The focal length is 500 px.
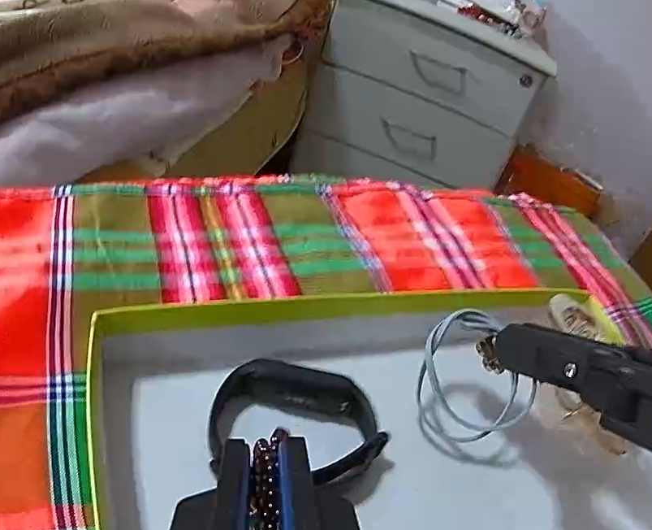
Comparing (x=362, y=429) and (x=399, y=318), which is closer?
(x=362, y=429)

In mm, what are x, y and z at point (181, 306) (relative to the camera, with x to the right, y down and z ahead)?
(-53, 15, 178)

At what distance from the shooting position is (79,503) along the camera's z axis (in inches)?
5.46

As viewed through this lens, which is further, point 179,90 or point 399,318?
point 179,90

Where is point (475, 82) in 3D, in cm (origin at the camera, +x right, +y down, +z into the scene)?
(26.6, -32.1, 80.9)

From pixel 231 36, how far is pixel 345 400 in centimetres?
49.4

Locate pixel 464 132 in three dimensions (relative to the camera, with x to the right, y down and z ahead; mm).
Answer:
(255, -243, 864)

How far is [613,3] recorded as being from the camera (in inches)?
40.29

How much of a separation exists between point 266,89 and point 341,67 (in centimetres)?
16.8

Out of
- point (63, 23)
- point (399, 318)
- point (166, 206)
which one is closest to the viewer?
point (399, 318)

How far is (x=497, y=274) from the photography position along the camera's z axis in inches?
12.39

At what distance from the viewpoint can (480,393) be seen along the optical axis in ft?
0.763

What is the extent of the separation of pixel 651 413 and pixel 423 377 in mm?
127

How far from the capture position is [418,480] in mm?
186

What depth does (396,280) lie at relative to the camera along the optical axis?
0.271 metres

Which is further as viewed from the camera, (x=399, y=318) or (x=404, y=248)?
(x=404, y=248)

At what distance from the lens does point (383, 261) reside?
281 millimetres

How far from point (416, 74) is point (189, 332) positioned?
767 mm

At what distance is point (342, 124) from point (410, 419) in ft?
2.544

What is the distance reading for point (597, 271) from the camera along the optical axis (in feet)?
1.227

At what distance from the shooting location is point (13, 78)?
1.153 feet

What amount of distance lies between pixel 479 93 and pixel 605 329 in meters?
0.653

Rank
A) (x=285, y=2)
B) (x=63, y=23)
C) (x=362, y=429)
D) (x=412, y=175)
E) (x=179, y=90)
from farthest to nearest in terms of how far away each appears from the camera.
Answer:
(x=412, y=175) → (x=285, y=2) → (x=179, y=90) → (x=63, y=23) → (x=362, y=429)
